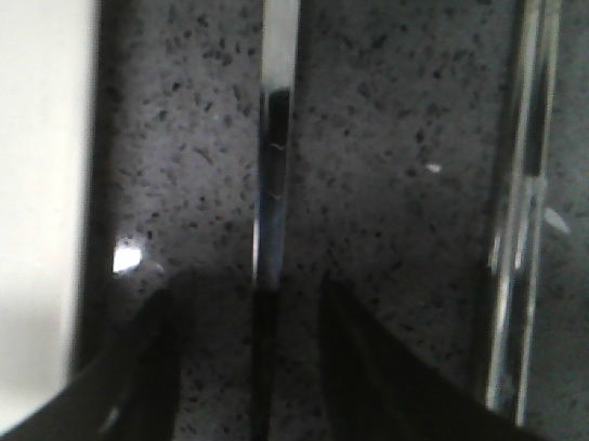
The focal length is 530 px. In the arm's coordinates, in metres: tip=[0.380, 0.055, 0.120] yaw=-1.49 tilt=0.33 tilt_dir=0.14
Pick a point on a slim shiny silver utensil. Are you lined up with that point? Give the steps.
Slim shiny silver utensil: at (515, 246)
Going straight down, the gripper lands at: (253, 317)
Gap right in the picture ≈ 0.060 m
Gap up in the picture ≈ 0.015 m
Picture right, in the arm's axes = (cos(yaw), sin(yaw)) = (cos(-1.49), sin(-1.49)) = (0.081, -0.997)
Picture up, in the arm's axes = (-sin(yaw), cos(yaw)) = (0.997, 0.081)
Move = gap right × picture right + gap up × picture up = 0.060 × (0.081, -0.997) + 0.015 × (0.997, 0.081) = (0.020, -0.059) m
Target = tip + move = (0.380, 0.055) + (0.020, -0.059) = (0.400, -0.004) m
Length of the move = √(0.020² + (-0.059)²) = 0.062 m
Lined up (within 0.02 m)? 0.062 ≥ 0.02, so no
